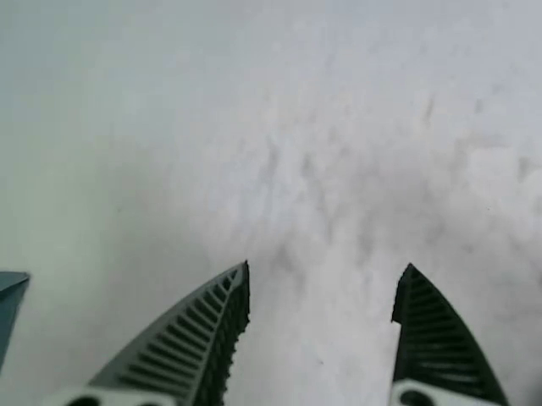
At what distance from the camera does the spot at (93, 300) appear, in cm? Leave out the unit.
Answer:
18.3
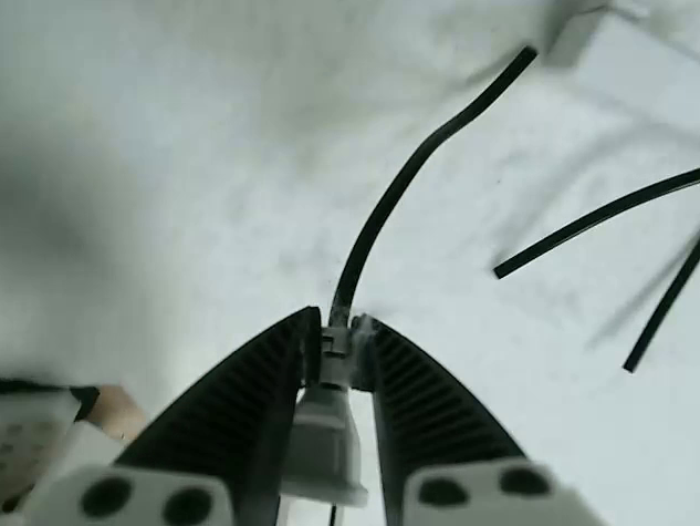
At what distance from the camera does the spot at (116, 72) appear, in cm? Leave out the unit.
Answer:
16.7
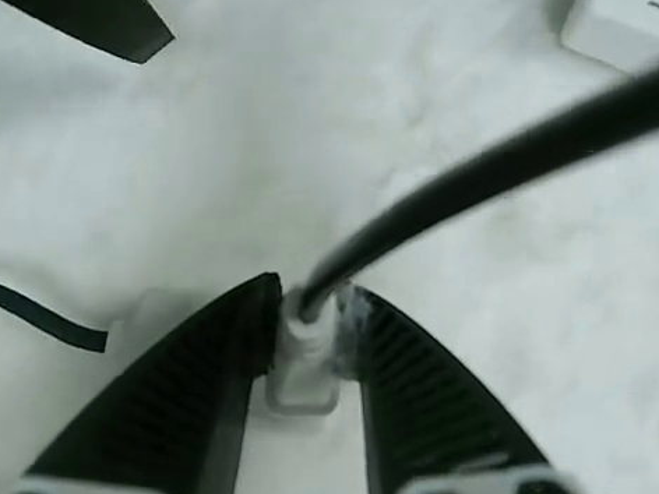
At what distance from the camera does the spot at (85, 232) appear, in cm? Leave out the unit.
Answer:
17.5
